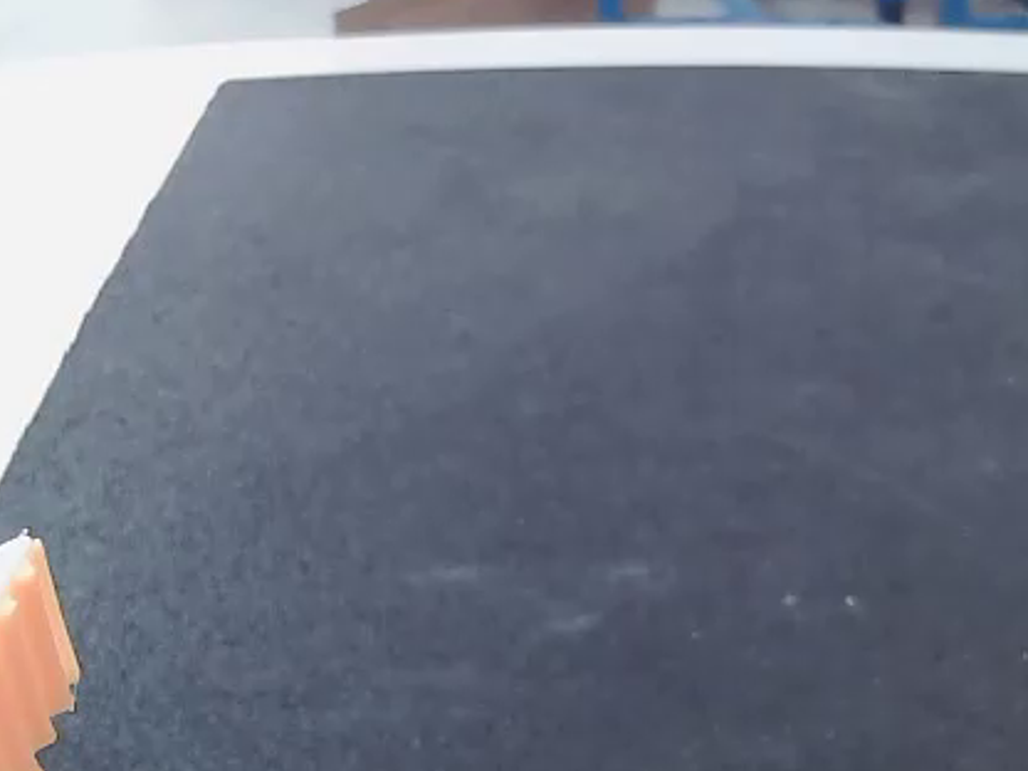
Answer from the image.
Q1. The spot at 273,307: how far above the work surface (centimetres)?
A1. 0.0 cm

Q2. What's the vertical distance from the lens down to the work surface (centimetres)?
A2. 27.1 cm

